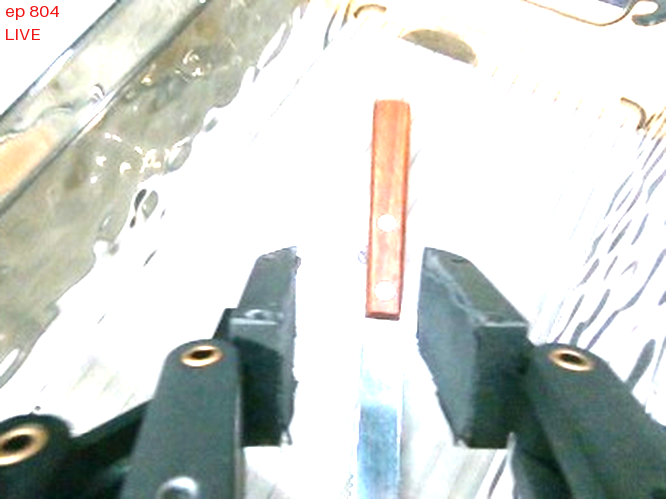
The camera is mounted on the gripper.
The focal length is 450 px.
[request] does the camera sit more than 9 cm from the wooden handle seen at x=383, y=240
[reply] yes
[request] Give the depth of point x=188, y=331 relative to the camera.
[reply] 17.4 cm, roughly.
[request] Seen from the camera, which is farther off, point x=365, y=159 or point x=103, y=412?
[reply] That's point x=365, y=159.
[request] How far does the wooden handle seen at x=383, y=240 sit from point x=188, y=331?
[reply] Around 8.4 cm, point to point.
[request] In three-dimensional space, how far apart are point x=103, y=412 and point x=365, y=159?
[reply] roughly 14.7 cm
